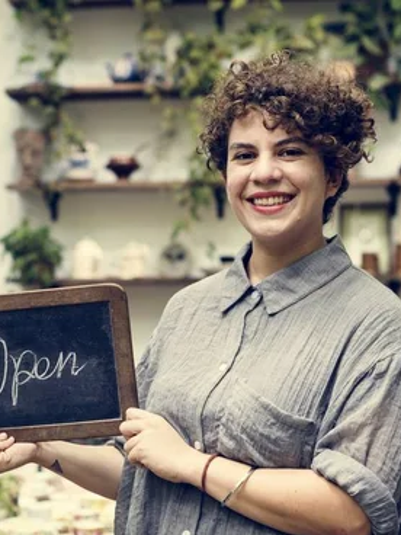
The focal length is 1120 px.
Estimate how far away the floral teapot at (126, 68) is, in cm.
454.7
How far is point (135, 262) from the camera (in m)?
4.531
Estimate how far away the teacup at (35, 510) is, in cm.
262.3
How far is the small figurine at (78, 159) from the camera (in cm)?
457.4
